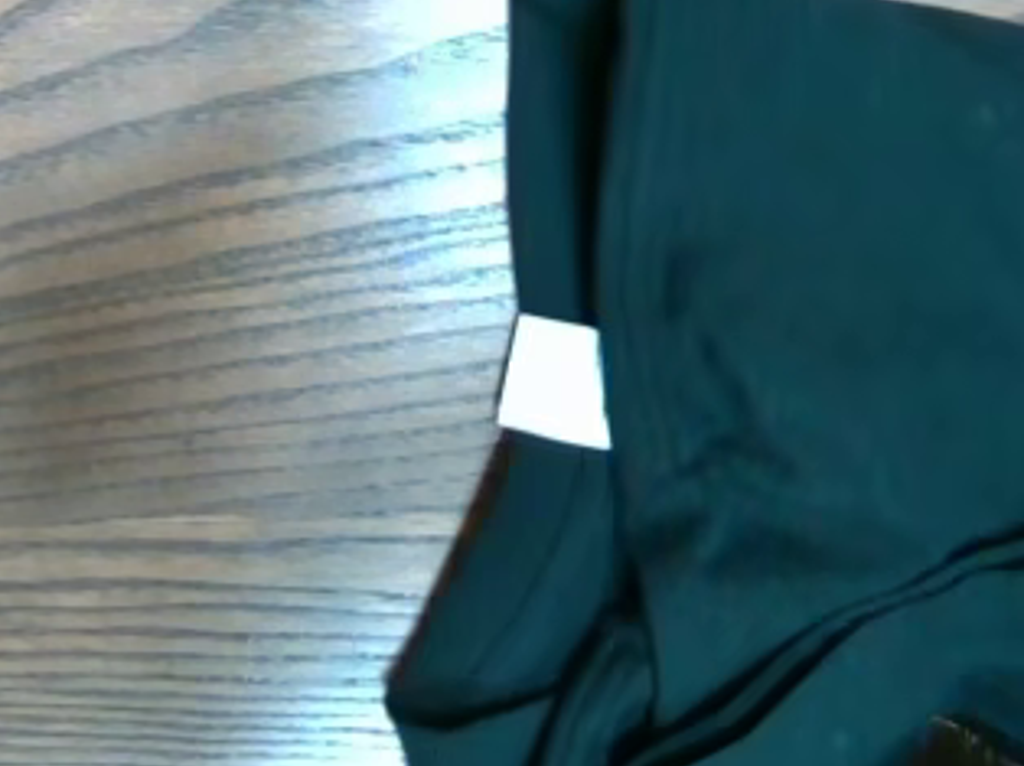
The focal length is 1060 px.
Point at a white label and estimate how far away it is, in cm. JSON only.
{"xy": [552, 409], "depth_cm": 24.4}
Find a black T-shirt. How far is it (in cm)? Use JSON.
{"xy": [996, 272], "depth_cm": 23.9}
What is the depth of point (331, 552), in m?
0.25
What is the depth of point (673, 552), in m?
0.25
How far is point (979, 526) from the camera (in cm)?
25.2
